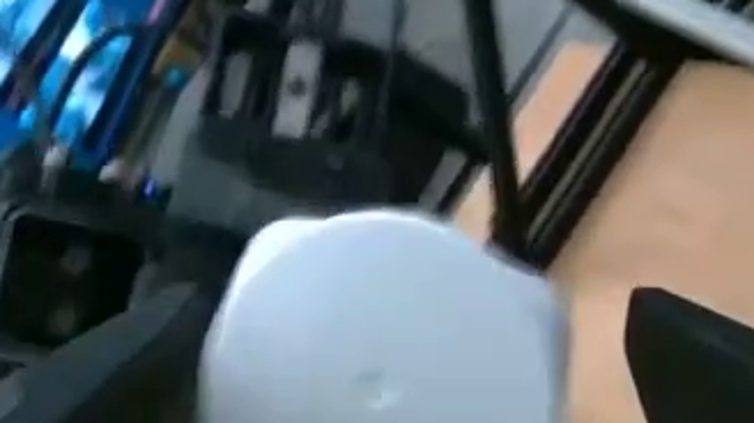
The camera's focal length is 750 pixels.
Looking through the camera, the white cap at pixel [387, 382] is about 79 mm away.
Seen from the wrist camera, the white cap at pixel [387, 382] is offset from the fingertips by 6 mm to the left.
